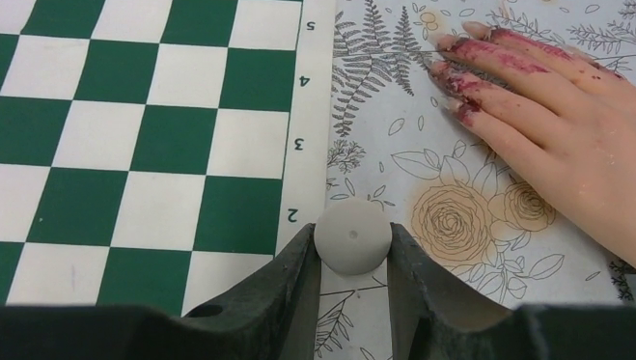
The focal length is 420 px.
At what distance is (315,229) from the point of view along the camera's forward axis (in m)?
0.127

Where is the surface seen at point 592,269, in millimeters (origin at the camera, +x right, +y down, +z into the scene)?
(130, 43, 185)

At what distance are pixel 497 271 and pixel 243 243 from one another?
0.387 feet

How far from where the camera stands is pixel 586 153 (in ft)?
0.552

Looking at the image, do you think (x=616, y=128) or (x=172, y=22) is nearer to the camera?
(x=616, y=128)

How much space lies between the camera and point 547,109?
0.183 metres

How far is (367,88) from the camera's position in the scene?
224 mm

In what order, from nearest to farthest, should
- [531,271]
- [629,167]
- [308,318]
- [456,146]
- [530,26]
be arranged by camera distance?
[308,318]
[629,167]
[531,271]
[456,146]
[530,26]

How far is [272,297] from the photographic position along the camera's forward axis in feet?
0.276

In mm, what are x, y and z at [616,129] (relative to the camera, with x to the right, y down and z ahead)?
(128, -22, 167)

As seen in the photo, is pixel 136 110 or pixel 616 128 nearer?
pixel 616 128

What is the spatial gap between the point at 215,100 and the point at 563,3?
216 millimetres

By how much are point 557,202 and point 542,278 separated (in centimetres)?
3.8

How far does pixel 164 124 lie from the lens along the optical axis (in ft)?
0.714

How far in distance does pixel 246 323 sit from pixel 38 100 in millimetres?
216

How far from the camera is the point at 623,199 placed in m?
0.161

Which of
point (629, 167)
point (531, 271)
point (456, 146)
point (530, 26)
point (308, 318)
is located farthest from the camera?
point (530, 26)

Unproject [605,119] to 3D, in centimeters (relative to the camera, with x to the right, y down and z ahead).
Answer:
(12.5, -2.7, 17.0)

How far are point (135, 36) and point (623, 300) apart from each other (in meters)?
0.282

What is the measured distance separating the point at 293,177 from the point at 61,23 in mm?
159

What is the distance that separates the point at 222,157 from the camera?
0.210 meters

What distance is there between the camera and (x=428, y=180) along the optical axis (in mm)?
204
